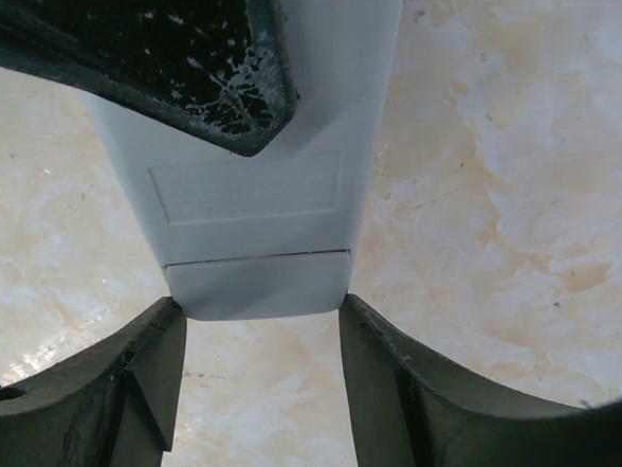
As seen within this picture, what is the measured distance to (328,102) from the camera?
0.08m

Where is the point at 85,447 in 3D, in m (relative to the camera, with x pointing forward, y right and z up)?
(0.064, -0.033, -0.031)

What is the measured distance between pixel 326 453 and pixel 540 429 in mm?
243

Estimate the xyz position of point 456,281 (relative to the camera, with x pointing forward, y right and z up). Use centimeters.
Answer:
(21.1, 6.5, -2.1)

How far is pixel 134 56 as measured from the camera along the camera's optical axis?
5.6 cm

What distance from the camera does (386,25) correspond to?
6.9 cm

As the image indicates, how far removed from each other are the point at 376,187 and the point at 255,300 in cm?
8.2

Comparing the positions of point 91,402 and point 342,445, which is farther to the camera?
point 342,445

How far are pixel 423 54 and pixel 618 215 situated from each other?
10.9 cm

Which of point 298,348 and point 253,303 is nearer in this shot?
point 253,303

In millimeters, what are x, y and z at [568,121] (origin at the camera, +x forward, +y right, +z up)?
(180, 97, 42)

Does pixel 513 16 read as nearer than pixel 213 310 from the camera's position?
No

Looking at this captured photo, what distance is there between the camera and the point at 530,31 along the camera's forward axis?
6.49 inches

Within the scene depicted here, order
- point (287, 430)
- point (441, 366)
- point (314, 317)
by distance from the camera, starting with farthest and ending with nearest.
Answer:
point (287, 430)
point (314, 317)
point (441, 366)

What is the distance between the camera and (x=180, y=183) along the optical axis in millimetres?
90

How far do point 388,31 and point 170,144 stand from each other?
0.04 meters

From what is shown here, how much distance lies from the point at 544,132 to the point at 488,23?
48 mm

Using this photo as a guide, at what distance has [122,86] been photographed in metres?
0.06

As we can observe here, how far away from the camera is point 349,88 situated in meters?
0.08

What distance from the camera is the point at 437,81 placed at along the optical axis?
0.559ft

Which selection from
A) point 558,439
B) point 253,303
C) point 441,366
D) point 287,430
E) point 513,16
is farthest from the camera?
point 287,430

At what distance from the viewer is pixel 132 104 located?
0.198 feet
